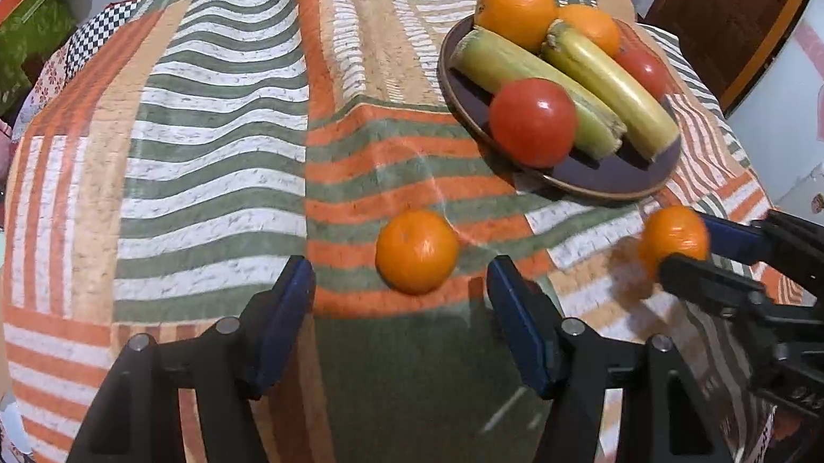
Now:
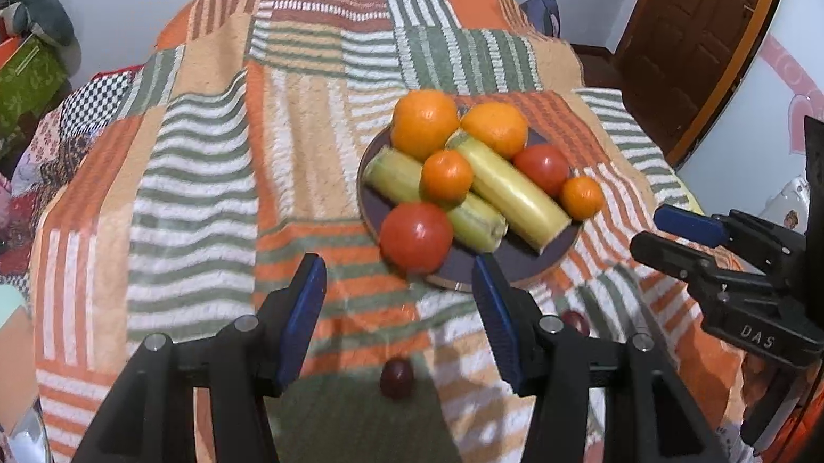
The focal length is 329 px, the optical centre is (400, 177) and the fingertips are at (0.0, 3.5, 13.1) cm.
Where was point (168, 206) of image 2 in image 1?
[187, 96]
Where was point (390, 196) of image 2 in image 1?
[485, 82]
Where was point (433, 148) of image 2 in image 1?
[535, 32]
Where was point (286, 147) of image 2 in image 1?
[350, 22]
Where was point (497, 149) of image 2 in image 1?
[598, 45]
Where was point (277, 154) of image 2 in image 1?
[338, 29]
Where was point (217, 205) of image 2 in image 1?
[252, 93]
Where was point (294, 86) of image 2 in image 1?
out of view
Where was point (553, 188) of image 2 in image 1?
[657, 96]
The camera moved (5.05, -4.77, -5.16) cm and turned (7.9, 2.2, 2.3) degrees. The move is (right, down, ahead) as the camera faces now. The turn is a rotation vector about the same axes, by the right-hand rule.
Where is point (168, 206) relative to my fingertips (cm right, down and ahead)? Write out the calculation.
Same point in image 1: (187, 96)
Lens distortion: too large to triangulate
Depth ≈ 22.9 cm
Right of the camera ≈ -19.9 cm
Down from the camera ≈ 2.5 cm
From the fingertips = (right, down, depth) − fingertips = (-19.9, 2.5, 22.9) − (0.0, 3.5, 13.1) = (-19.9, -1.0, 9.8) cm
If I closed now, would that point be between the fingertips? no
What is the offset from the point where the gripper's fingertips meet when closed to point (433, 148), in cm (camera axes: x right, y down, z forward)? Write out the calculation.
Same point in image 1: (535, 32)
Lens distortion: too large to triangulate
Depth ≈ 25.2 cm
Right of the camera = (x − centre x) × depth ÷ focal length = (433 − 400) × 25.2 ÷ 329 = 2.5 cm
Down from the camera = (y − centre y) × depth ÷ focal length = (148 − 177) × 25.2 ÷ 329 = -2.2 cm
From the fingertips = (right, down, depth) − fingertips = (2.5, -2.2, 25.2) − (0.0, 3.5, 13.1) = (2.5, -5.7, 12.1) cm
If I closed now, would that point be between the fingertips? no
